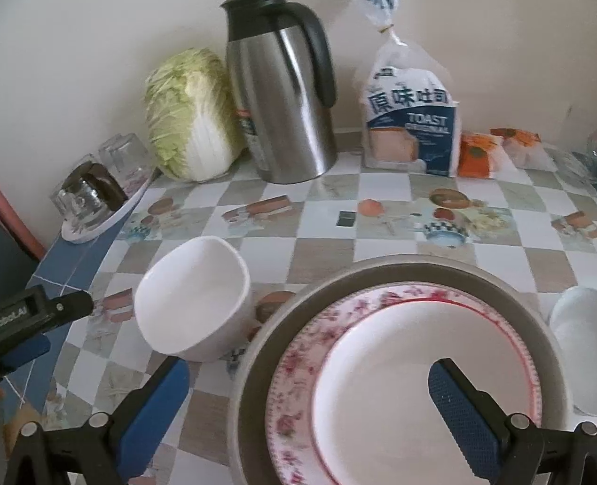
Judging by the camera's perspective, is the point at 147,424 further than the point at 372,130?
No

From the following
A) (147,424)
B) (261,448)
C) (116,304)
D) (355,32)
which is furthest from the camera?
(355,32)

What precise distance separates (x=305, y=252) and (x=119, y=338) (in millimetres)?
248

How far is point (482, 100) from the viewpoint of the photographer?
0.376m

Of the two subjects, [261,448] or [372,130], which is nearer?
[261,448]

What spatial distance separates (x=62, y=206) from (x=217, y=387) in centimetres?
54.7

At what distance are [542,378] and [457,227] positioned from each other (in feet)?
0.651

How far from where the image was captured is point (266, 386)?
17.1cm

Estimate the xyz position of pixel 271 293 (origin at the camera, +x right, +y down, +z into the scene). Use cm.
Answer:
(-2.7, 5.1, 28.6)

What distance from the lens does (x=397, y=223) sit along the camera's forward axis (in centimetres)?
31.3

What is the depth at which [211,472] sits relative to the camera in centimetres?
17.5

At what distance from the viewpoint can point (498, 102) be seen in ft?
1.198

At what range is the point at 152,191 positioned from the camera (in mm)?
483

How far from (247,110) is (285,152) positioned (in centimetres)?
7.7

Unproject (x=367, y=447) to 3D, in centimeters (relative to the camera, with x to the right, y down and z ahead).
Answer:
(4.4, 13.1, 14.8)

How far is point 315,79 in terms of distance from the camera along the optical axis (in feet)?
0.890

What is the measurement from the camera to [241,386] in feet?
0.561

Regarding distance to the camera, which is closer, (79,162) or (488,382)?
(488,382)

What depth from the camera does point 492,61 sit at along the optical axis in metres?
0.318

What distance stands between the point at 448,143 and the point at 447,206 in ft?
0.264

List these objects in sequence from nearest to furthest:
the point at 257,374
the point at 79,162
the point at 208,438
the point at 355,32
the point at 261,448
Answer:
1. the point at 261,448
2. the point at 257,374
3. the point at 208,438
4. the point at 355,32
5. the point at 79,162

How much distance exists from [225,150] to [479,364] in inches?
16.20

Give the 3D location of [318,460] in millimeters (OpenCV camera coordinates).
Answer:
(12, 136, 143)
